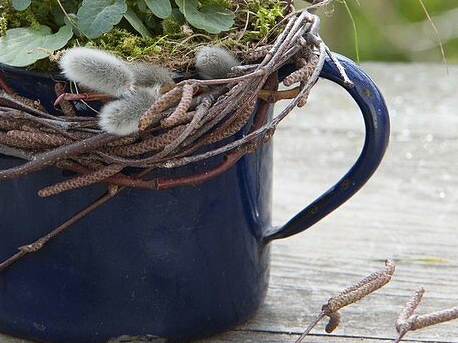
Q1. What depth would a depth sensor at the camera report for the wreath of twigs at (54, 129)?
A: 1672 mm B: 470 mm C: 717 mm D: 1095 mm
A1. B

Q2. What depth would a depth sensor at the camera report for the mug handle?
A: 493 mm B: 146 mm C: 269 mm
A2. A

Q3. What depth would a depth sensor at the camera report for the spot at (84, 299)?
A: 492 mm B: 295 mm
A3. A

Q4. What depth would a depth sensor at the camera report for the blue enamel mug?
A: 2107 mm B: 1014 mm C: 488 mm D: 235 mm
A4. C

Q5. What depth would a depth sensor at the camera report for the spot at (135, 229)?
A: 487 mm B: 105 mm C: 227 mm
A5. A

